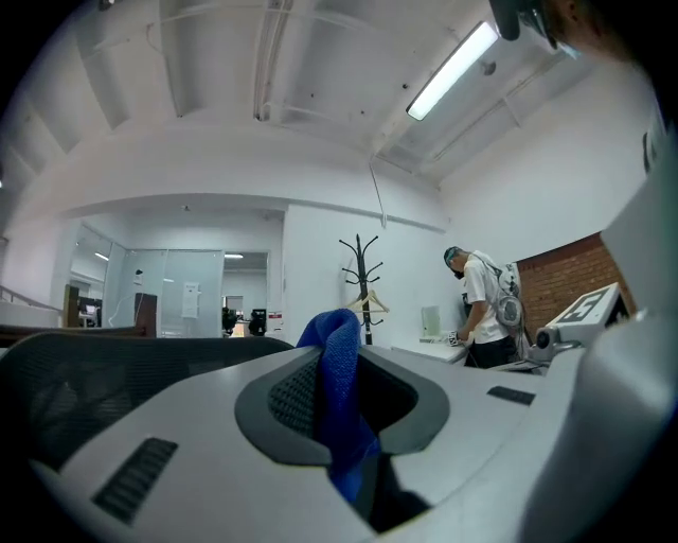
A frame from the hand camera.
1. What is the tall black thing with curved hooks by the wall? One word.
Rack
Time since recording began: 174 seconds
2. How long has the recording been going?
174 seconds
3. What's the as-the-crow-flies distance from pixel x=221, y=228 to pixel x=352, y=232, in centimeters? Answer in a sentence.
The distance of pixel x=221, y=228 from pixel x=352, y=232 is about 280 cm.
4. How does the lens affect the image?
The wide-angle lens bends straight lines and leaves the corners dark.
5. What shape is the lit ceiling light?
Long, thin rectangle
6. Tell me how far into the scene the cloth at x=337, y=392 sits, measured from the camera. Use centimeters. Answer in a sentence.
Seen from the camera, the cloth at x=337, y=392 lies at a depth of 8 cm.
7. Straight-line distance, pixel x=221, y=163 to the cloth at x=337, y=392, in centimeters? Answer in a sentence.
Taking depth into account, pixel x=221, y=163 and the cloth at x=337, y=392 are 194 cm apart.
